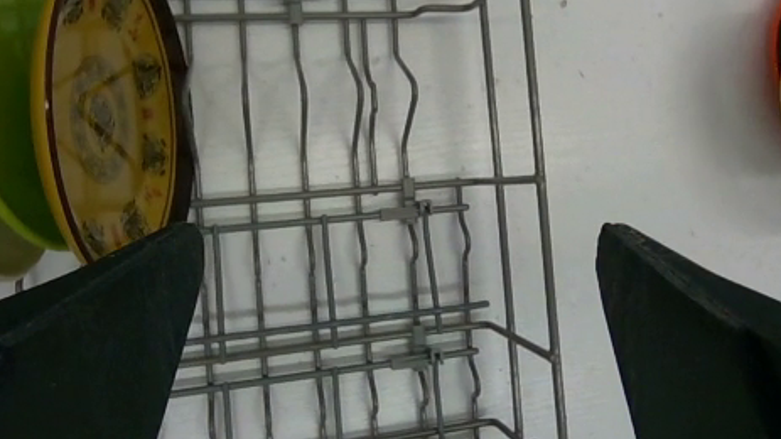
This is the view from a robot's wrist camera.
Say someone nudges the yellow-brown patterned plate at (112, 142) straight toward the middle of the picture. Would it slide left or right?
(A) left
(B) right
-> (B)
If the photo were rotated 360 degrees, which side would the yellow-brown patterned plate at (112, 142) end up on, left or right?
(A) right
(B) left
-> (B)
